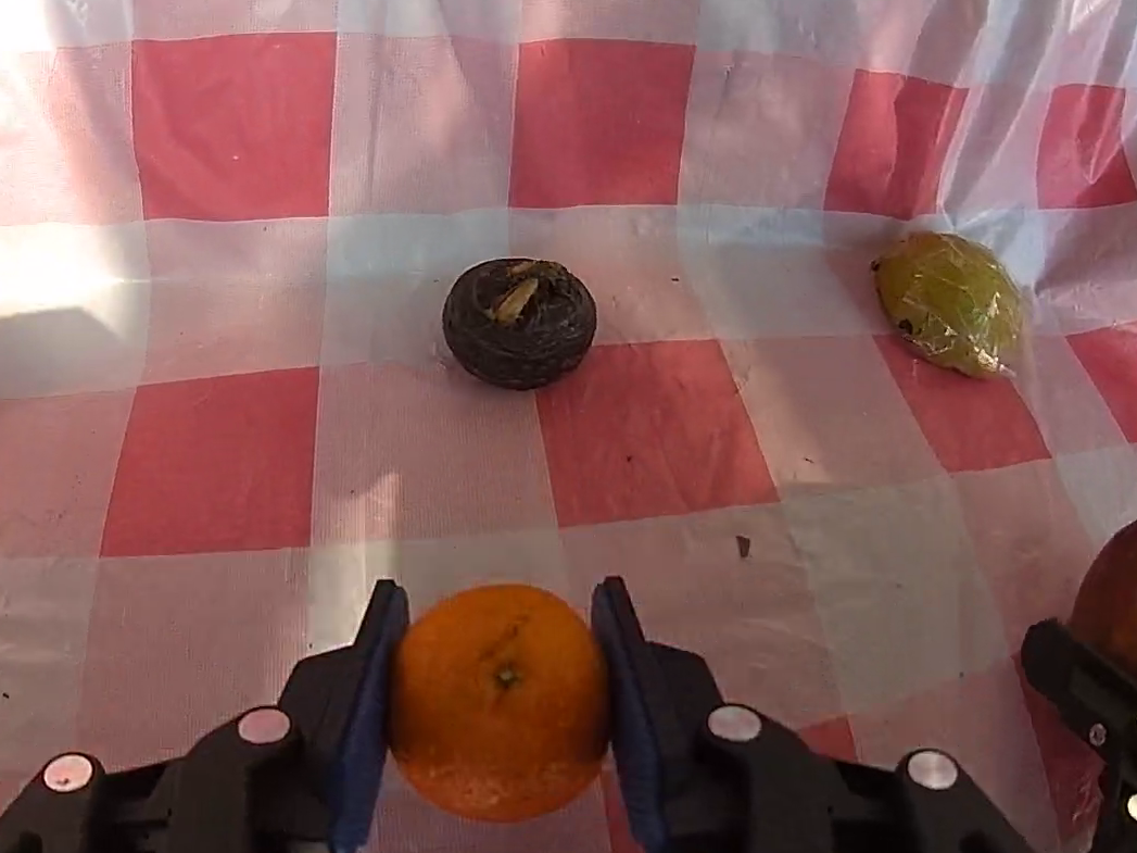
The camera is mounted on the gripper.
[INFO] camera depth of the orange at pixel [496, 674]: 3 inches
[INFO] distance the dark fruit at pixel [520, 321] to the green fruit at pixel [949, 297]: 6 inches
[INFO] which farther the red-and-white checked plastic cloth at pixel [74, 193] vs the green fruit at pixel [949, 297]: the green fruit
